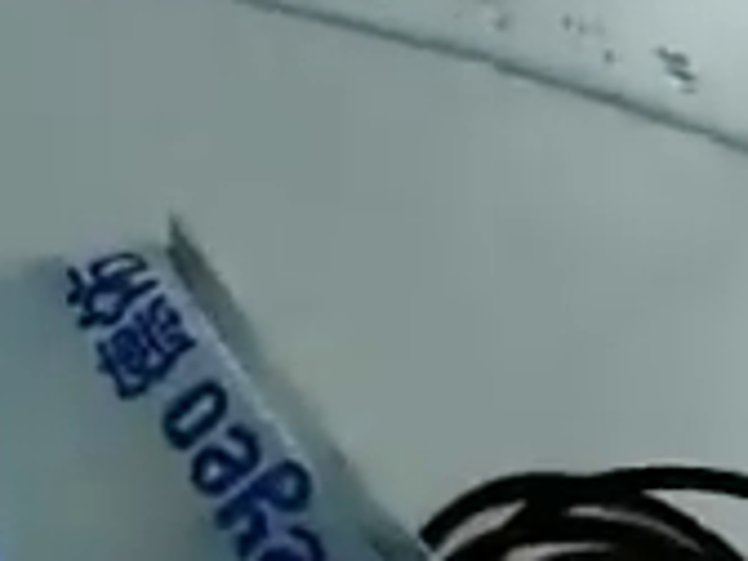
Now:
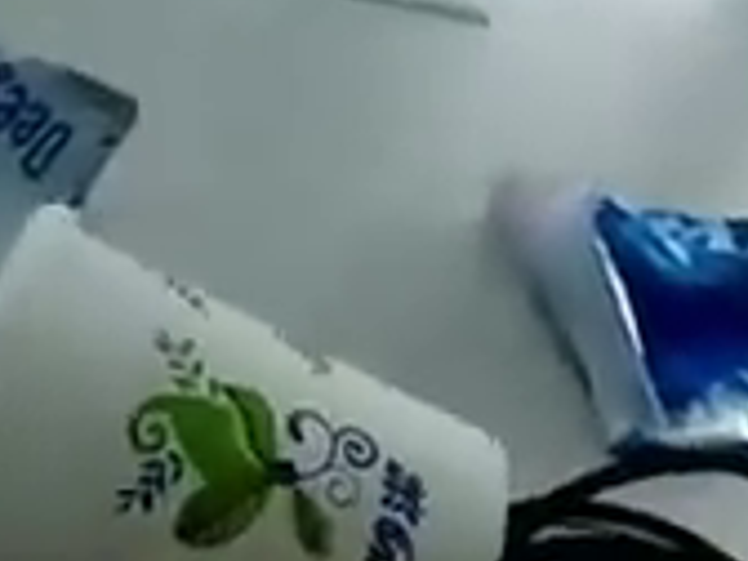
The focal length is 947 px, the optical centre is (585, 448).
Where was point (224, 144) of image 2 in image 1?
[488, 427]
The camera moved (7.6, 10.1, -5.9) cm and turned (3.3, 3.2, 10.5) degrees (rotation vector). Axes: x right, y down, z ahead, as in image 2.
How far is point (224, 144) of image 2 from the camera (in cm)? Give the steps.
Same point in image 1: (488, 427)
Lens distortion: too large to triangulate
Estimated depth ≈ 25.4 cm
